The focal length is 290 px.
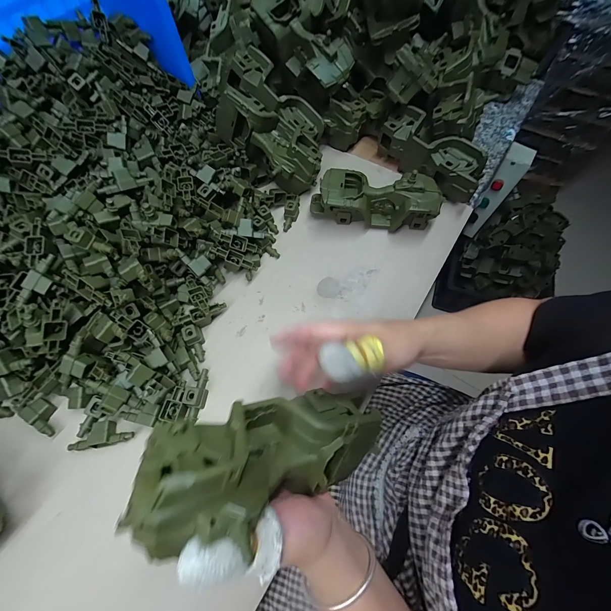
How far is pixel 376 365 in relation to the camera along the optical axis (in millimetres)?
244

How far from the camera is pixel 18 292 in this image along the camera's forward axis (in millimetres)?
328

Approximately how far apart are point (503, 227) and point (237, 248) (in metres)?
0.929

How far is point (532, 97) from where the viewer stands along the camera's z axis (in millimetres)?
628

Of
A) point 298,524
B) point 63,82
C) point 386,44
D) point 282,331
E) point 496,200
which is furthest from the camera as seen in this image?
point 496,200

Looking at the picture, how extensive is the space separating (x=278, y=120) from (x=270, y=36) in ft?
0.413

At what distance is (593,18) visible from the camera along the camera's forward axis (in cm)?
97.9

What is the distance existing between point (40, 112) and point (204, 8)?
370 millimetres

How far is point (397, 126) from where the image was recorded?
46.9 centimetres

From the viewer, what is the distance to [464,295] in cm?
107.5

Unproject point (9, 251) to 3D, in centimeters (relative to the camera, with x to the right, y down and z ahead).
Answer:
(-35.0, -6.4, 34.3)

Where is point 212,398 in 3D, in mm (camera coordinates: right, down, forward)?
(-113, 113, 351)

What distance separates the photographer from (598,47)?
1054mm

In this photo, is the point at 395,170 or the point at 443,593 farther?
the point at 395,170

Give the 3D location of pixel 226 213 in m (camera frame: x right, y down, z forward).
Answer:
(-0.112, -0.130, 0.412)

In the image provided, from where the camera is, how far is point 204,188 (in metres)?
0.414

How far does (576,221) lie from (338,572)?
1.901 metres

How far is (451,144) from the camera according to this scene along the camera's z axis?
0.438m

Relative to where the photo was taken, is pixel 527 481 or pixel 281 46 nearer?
pixel 527 481

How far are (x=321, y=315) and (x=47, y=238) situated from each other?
0.350m

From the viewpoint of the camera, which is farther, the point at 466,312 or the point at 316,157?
the point at 316,157

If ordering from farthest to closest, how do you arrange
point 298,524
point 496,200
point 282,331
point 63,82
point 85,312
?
point 496,200 > point 63,82 > point 85,312 > point 282,331 > point 298,524

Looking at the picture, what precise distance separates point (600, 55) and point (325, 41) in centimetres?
136.1
